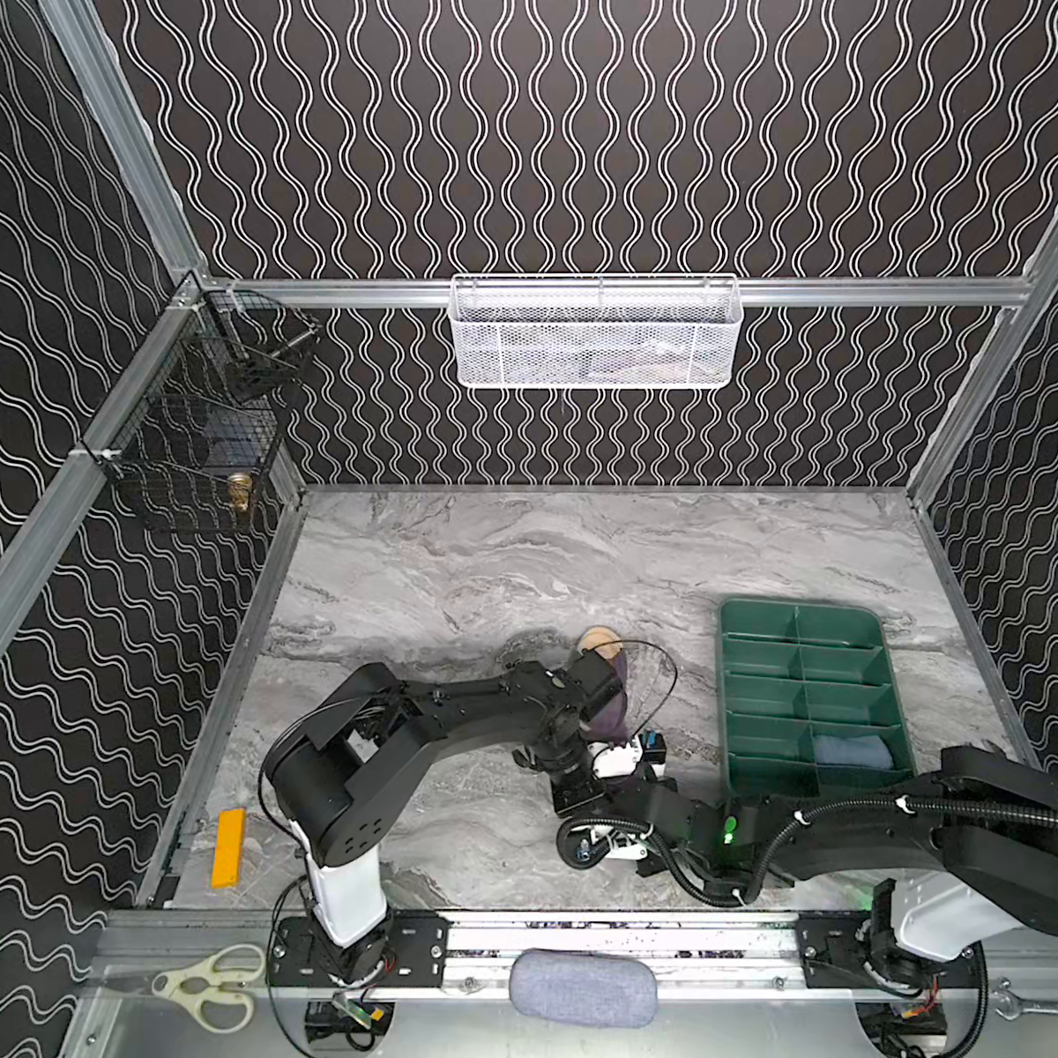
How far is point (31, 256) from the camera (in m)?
0.658
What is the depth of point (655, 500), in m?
1.211
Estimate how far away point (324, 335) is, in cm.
102.5
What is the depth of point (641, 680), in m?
0.986
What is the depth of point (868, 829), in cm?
51.6
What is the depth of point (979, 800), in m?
0.507
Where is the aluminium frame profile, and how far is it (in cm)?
(181, 241), 87.7 cm
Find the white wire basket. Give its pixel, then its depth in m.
(501, 329), 0.872 m
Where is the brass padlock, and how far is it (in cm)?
(240, 485), 83.4 cm
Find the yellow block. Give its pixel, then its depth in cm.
(227, 860), 82.1 cm
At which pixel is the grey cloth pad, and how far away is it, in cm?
(574, 987), 71.0 cm
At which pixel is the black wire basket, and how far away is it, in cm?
(196, 448), 94.8 cm
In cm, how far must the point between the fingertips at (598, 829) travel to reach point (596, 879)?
5.9
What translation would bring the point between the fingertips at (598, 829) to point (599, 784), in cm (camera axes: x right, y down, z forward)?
-0.1, -8.1, -6.8
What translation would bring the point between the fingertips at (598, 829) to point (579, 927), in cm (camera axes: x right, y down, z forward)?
-2.4, 9.2, -6.1
